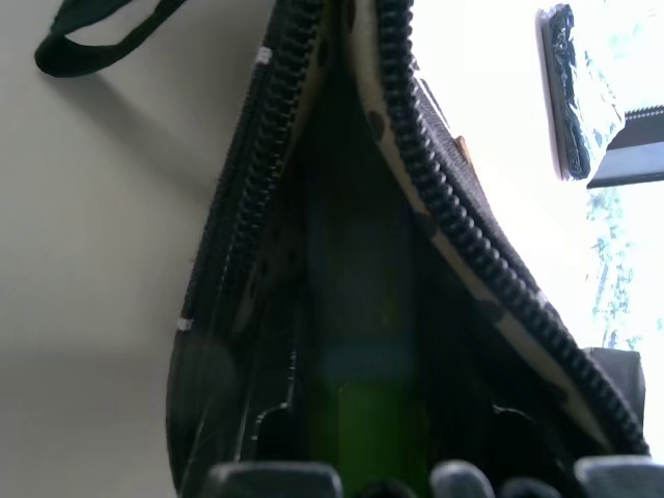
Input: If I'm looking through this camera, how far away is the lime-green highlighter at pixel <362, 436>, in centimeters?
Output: 6.9 cm
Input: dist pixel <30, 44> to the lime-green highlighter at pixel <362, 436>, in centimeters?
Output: 10.2 cm
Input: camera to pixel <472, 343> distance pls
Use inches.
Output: 2.6 in
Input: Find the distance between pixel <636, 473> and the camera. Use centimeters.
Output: 5.1 cm
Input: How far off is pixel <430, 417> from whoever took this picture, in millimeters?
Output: 72 mm
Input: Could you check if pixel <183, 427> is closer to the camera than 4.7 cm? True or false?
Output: false
